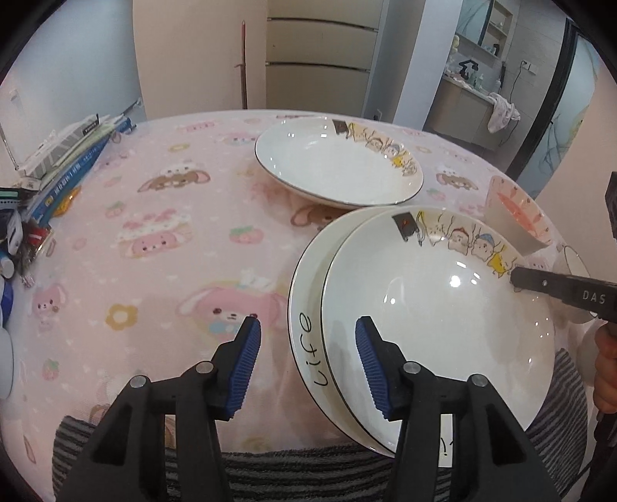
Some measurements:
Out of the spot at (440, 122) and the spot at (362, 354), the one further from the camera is the spot at (440, 122).
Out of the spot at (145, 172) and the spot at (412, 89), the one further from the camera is the spot at (412, 89).
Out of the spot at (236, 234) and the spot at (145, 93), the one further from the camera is the spot at (145, 93).
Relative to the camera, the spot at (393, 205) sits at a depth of 21.0 centimetres.
